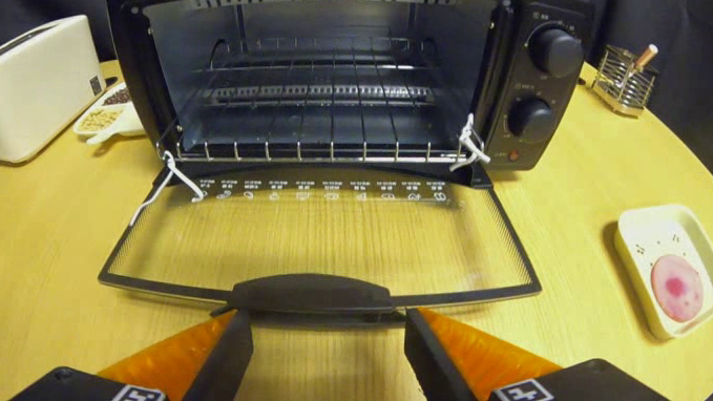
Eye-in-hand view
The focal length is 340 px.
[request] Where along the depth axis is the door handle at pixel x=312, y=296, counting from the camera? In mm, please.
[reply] About 189mm from the camera.
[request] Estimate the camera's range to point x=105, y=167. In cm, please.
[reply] Its depth is about 32.1cm.
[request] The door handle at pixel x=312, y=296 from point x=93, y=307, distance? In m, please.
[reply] The distance is about 0.174m.
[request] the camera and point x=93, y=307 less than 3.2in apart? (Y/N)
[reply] N.
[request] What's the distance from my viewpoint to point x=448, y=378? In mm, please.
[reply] Approximately 91mm.
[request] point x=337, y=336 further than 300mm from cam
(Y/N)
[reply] N.
